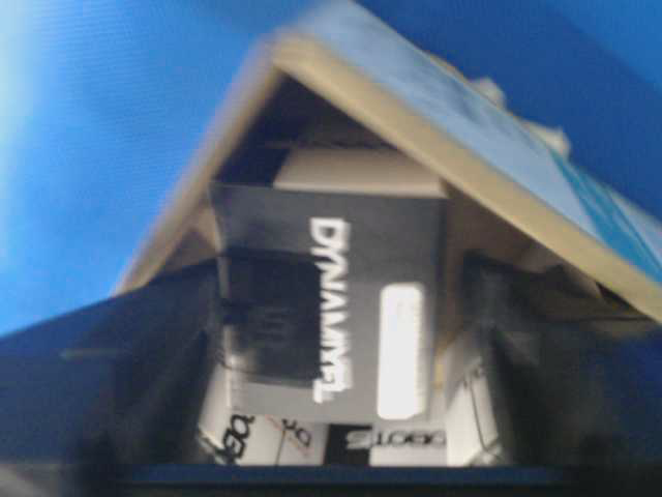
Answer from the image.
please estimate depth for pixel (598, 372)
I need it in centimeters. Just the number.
8.4
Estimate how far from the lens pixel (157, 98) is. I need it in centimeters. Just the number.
18.0
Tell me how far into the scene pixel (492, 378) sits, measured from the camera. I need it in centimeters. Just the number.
12.7
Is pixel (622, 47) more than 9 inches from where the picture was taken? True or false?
False.
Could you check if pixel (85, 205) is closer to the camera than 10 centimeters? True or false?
False.
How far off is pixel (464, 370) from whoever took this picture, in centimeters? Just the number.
13.5
